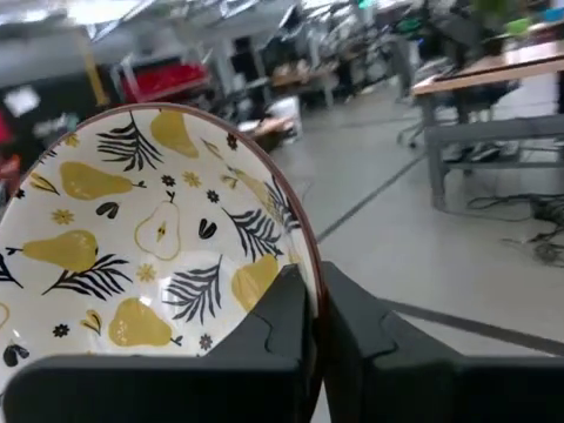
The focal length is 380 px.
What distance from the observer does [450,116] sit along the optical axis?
2.513 m

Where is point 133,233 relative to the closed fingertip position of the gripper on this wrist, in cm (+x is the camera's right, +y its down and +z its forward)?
(-6.4, -1.0, 3.6)

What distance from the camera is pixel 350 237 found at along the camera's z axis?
2.385 meters

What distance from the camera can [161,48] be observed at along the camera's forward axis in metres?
4.469

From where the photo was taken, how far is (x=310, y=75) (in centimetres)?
550.5

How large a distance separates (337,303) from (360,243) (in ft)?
7.463

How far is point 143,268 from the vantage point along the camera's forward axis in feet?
0.480

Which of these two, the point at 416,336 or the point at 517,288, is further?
the point at 517,288

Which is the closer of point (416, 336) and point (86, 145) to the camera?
point (416, 336)

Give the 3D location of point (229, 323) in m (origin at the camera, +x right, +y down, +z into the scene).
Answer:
(-0.018, 0.039, 0.131)

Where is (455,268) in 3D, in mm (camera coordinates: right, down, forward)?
(841, 278, 1876)

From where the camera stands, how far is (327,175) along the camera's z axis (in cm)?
351.2

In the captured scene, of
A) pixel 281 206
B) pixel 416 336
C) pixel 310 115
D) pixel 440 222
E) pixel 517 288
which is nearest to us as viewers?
pixel 416 336

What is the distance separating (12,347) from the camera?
12.8cm

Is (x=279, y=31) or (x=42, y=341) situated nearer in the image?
(x=42, y=341)

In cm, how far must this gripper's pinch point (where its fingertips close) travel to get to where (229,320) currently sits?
3.7

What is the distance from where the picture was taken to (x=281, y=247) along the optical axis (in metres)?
0.122

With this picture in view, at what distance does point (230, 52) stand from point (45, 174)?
5.218 m

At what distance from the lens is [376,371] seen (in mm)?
57

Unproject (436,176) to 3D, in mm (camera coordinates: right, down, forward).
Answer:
(1010, -227, 2530)

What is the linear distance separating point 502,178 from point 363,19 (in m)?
3.832

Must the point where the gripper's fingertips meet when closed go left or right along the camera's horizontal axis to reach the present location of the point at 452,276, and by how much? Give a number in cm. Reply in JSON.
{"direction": "right", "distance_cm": 80.1}

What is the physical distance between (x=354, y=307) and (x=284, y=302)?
14 millimetres

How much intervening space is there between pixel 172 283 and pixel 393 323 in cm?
9.7

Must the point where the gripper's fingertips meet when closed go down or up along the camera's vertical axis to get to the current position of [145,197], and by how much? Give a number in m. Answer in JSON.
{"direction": "up", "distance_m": 0.024}

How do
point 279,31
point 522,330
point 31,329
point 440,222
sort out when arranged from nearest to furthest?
point 31,329 < point 522,330 < point 440,222 < point 279,31

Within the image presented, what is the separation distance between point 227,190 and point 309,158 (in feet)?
13.358
